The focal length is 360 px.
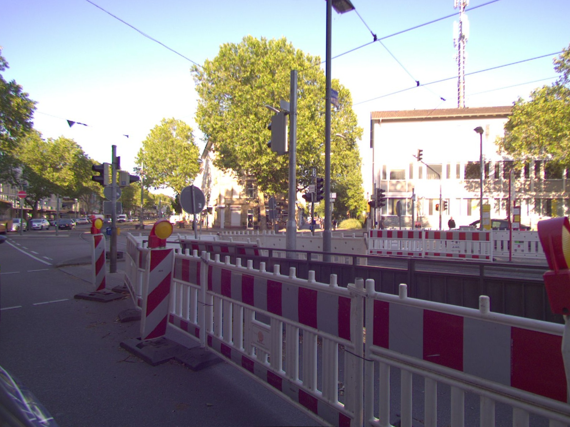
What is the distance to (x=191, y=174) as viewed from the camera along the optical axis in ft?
232

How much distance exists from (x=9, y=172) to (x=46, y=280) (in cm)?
6907

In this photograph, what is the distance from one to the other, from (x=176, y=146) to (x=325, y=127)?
58009 millimetres

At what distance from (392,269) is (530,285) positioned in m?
3.77

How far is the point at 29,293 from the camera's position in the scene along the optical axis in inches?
270

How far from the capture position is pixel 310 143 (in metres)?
37.9

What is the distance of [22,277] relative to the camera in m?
9.37

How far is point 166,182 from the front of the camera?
60001mm

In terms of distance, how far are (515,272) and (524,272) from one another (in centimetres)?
22

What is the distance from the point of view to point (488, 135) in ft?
117

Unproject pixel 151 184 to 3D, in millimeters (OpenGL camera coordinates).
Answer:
(-23398, 4897, -63595)

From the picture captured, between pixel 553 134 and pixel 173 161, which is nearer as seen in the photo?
pixel 553 134

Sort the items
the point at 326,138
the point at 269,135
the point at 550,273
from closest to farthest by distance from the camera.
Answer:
the point at 326,138 < the point at 269,135 < the point at 550,273

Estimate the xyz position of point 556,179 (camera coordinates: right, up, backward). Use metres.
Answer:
(26.99, 3.31, -34.22)

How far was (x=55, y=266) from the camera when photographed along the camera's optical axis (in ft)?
35.5

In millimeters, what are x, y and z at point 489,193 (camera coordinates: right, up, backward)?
(20884, 1998, -35469)

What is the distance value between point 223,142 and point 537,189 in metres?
34.5

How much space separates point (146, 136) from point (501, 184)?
58626mm

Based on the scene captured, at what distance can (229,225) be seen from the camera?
178ft

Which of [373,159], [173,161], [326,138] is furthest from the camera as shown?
[173,161]

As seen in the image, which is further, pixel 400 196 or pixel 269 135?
pixel 400 196

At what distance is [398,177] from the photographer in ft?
142

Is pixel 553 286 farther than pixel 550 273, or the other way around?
pixel 550 273
